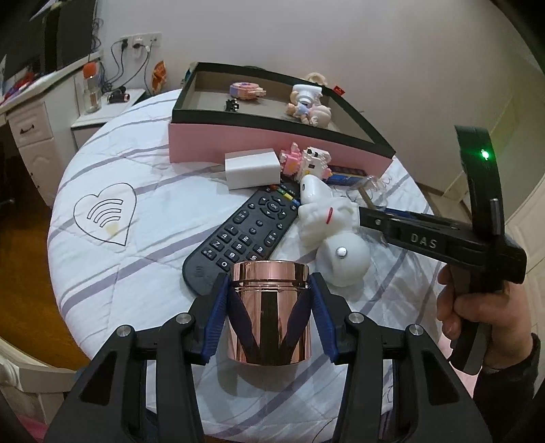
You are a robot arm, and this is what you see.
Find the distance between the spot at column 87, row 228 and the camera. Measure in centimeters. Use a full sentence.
In camera coordinates, the spot at column 87, row 228 has a depth of 12.4 cm.

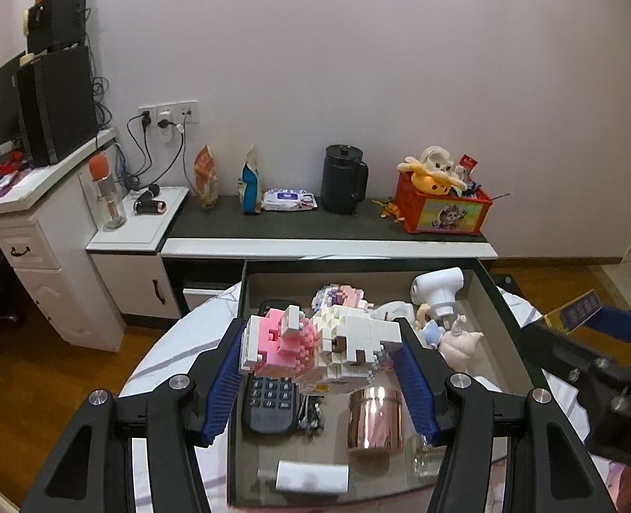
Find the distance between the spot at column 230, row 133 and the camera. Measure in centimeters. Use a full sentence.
In camera coordinates, the spot at column 230, row 133 has a depth of 96.6 cm.

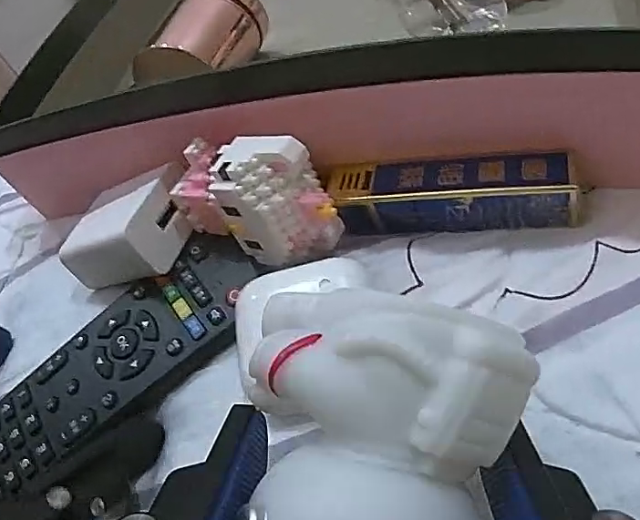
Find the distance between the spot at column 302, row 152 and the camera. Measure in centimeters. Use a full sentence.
In camera coordinates, the spot at column 302, row 152 has a depth of 16.0 cm.

